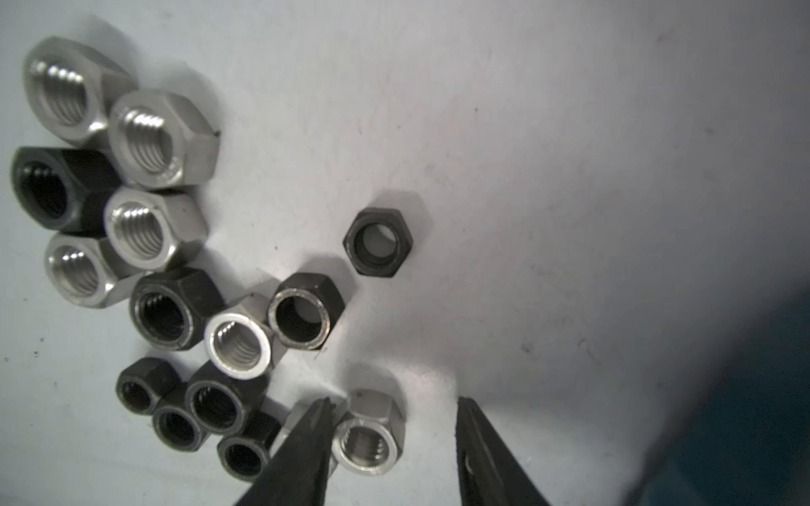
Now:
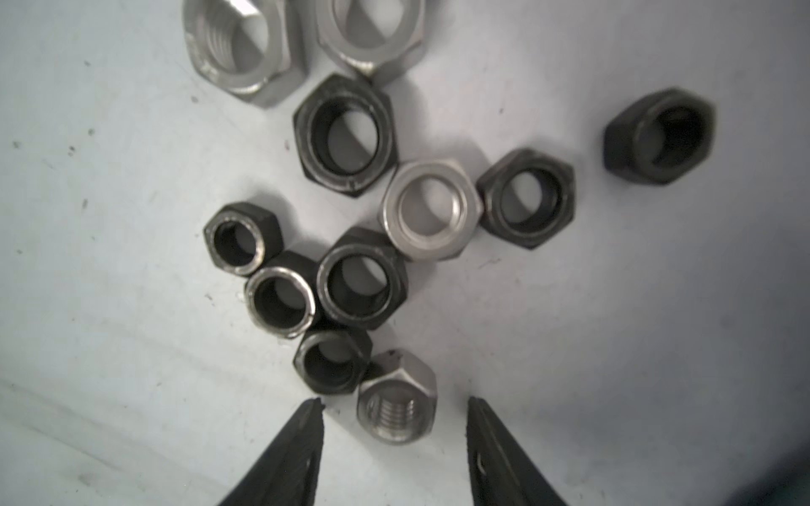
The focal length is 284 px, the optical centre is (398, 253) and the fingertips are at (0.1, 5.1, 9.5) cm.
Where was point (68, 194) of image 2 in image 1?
[43, 381]
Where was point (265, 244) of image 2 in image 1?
[155, 389]
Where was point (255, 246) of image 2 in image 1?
[148, 393]
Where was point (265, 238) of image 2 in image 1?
[153, 386]
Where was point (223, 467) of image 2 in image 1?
out of view
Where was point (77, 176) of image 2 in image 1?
[45, 368]
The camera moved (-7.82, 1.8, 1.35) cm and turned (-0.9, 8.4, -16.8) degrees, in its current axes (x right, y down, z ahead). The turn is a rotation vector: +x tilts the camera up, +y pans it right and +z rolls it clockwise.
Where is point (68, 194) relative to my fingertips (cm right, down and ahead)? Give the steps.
Same point in image 1: (43, 381)
Lens distortion: small
With the camera's turn undone = (43, 381) rotated by (0.9, -8.4, 16.8) degrees = (-116, 266)
Disparity in x = -116 − 68 = -184 px
Pixels from centre = -116 − 398 = -514 px
Depth = (focal length × move right − pixels from centre × move ahead) / disparity = (284 × (-7.82) − (-514) × 1.35) / (-184) = (-2220.88 − (-693.9)) / (-184) = -1526.98 / (-184) = 8.3 cm
Right of the camera = (x − centre x) × depth / focal length = (68 − 398) × 8.3 / 284 = -9.6 cm
Down from the camera = (y − centre y) × depth / focal length = (194 − 253) × 8.3 / 284 = -1.7 cm
Offset = (right, down, depth) − fingertips = (-9.6, -1.7, 8.3) − (0.1, 5.1, 9.5) = (-9.7, -6.8, -1.2) cm
Between the fingers? no
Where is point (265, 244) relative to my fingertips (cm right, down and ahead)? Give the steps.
Same point in image 1: (155, 389)
Lens distortion: small
With the camera's turn undone = (155, 389) rotated by (0.9, -8.4, 16.8) degrees = (38, 311)
Disparity in x = 38 − 265 = -227 px
Pixels from centre = 38 − 398 = -360 px
Depth = (focal length × move right − pixels from centre × move ahead) / disparity = (284 × (-7.82) − (-360) × 1.35) / (-227) = (-2220.88 − (-486)) / (-227) = -1734.88 / (-227) = 7.6 cm
Right of the camera = (x − centre x) × depth / focal length = (265 − 398) × 7.6 / 284 = -3.6 cm
Down from the camera = (y − centre y) × depth / focal length = (244 − 253) × 7.6 / 284 = -0.2 cm
Offset = (right, down, depth) − fingertips = (-3.6, -0.2, 7.6) − (0.1, 5.1, 9.5) = (-3.7, -5.3, -1.9) cm
Between the fingers? no
